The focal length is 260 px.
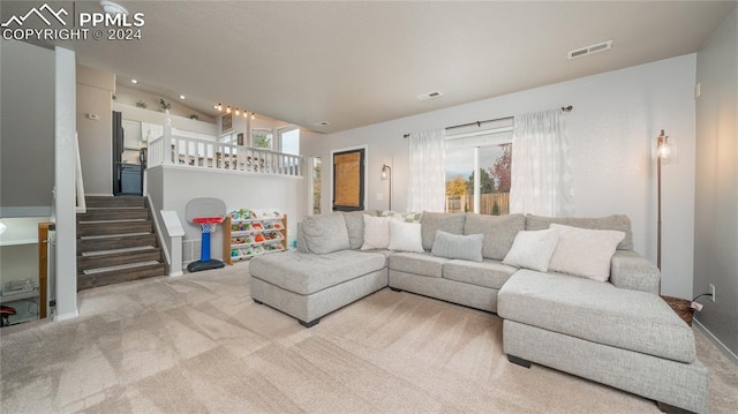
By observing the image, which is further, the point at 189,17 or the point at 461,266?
the point at 461,266

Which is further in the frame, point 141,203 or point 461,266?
point 141,203

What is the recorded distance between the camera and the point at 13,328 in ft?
7.40

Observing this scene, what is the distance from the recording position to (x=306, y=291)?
7.57 ft

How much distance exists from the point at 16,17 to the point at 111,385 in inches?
114

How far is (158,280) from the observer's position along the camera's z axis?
12.1 ft

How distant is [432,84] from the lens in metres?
3.32

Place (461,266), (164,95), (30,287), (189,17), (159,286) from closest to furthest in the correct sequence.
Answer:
(189,17) < (461,266) < (159,286) < (30,287) < (164,95)

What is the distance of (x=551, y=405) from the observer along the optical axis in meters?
1.44

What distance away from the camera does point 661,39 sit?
2.35m

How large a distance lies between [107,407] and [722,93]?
4.67 metres

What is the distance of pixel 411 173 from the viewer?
177 inches

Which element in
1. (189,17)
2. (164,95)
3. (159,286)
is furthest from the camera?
(164,95)

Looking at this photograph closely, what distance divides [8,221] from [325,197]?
4.89 metres

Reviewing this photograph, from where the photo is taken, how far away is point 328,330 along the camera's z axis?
7.43 feet

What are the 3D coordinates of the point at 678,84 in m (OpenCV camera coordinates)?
(3.11, -1.23, 2.65)

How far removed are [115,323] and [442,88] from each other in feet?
14.0

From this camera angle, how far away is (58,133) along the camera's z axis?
243 centimetres

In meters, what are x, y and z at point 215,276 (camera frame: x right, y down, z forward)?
(-2.28, 1.02, 3.91)

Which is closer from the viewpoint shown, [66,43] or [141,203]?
[66,43]

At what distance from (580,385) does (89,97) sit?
348 inches

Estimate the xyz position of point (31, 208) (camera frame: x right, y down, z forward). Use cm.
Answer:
(-447, 2, 350)

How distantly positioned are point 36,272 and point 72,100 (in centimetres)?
380
